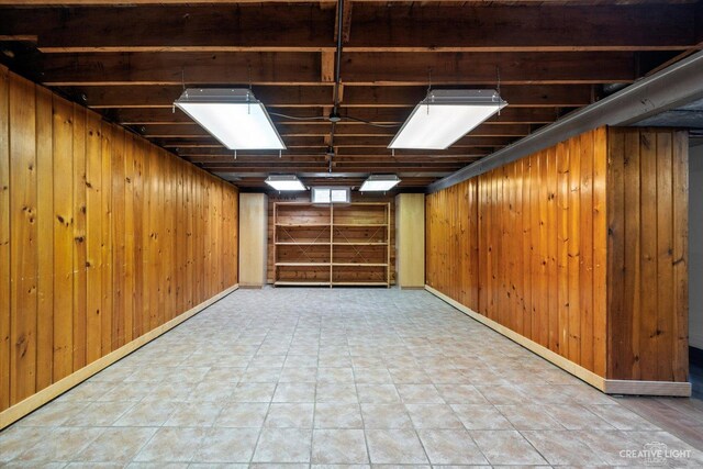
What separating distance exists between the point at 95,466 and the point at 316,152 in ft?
12.2

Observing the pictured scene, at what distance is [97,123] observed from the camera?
3051 mm

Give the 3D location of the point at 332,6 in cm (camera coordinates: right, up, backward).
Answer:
(-11, 131, -189)

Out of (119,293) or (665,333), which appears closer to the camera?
(665,333)

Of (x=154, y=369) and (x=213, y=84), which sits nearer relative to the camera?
(x=213, y=84)

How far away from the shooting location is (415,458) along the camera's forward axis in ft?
6.13

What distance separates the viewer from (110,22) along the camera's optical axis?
198cm

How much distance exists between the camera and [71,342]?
271 cm

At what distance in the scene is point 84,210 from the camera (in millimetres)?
2865

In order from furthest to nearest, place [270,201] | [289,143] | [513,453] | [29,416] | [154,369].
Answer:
[270,201], [289,143], [154,369], [29,416], [513,453]

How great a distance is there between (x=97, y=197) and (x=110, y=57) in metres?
1.29

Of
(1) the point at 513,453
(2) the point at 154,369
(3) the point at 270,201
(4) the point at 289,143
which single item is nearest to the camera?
(1) the point at 513,453

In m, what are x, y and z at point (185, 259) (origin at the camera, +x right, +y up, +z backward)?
(-2.45, -0.37, -4.84)

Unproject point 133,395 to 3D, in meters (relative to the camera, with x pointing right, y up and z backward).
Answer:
(-1.71, -1.26, -2.57)

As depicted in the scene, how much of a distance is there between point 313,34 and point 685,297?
11.2 feet

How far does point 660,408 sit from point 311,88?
3684mm

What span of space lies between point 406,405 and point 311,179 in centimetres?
501

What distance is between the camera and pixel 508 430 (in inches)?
84.7

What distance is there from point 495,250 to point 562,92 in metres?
2.21

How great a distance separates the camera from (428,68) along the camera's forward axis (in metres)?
2.38

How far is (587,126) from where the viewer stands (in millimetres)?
2906

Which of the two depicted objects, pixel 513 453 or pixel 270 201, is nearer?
pixel 513 453

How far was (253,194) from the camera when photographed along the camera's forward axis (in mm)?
7727
